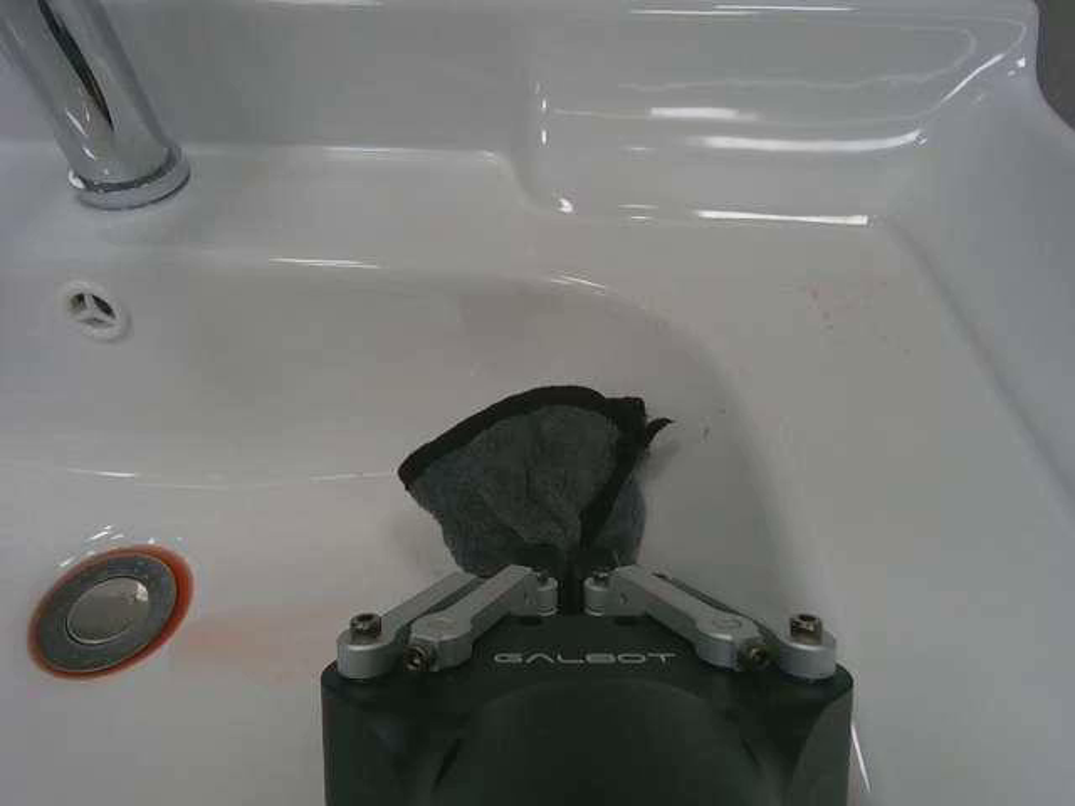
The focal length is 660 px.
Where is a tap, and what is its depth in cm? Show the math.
Position in the image: (61, 42)
Edges: (49, 116), (134, 72)
Size in the image = √((134 − 49)² + (116 − 72)²) = 96 px
Real size ≈ 3.9 cm
Distance = focal length × real size / size in the image = 660 × 3.9 / 96 = 26.8 cm
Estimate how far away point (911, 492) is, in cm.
21.6
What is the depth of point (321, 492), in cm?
33.4
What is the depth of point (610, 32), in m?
0.295
